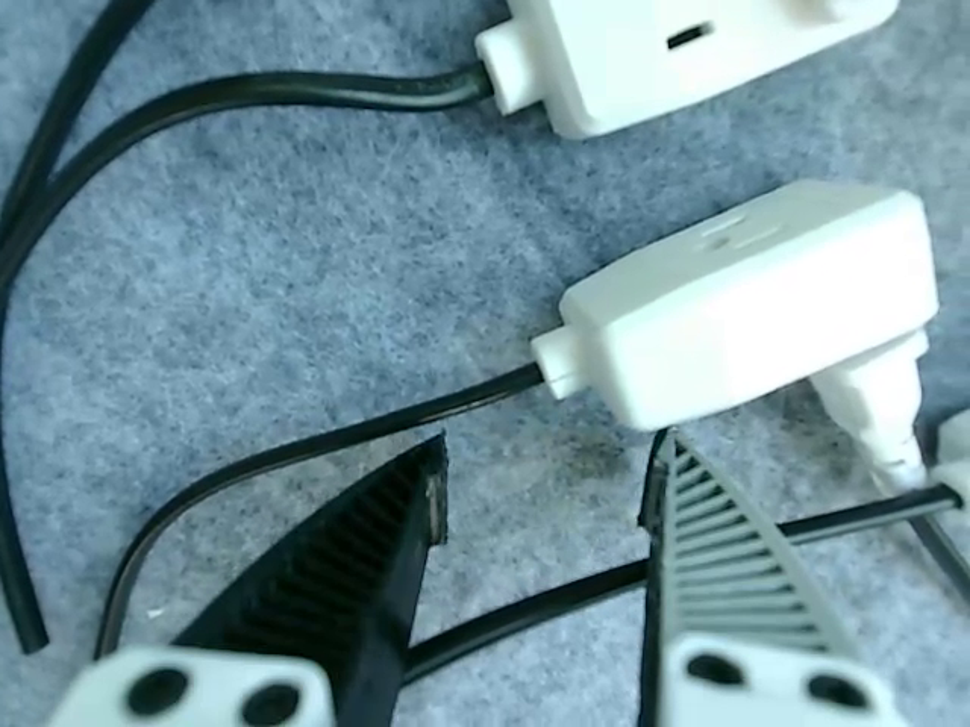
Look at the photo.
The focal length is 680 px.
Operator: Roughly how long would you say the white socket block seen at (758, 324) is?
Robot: I'd guess 5.6 cm.
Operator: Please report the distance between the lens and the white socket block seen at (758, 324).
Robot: The camera is 9.5 cm from the white socket block seen at (758, 324).
